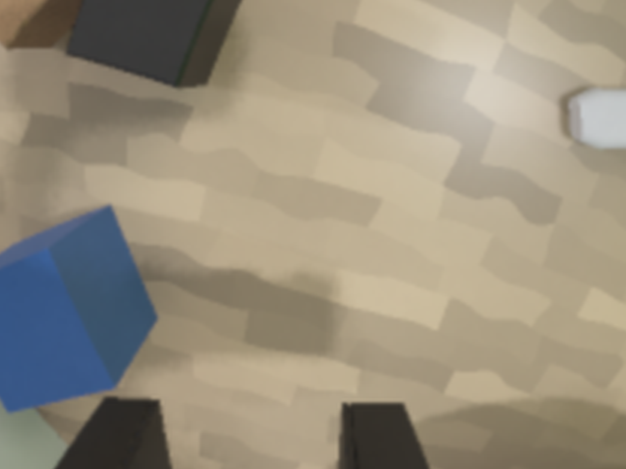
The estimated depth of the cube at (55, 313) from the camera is 10.7 cm.
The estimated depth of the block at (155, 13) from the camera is 9.7 cm.
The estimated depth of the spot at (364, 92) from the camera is 12.8 cm.
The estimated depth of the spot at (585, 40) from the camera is 12.0 cm.
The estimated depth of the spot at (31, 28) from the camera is 10.5 cm.
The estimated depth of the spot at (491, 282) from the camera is 14.2 cm.
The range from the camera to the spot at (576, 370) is 14.9 cm.
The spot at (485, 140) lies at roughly 13.0 cm from the camera.
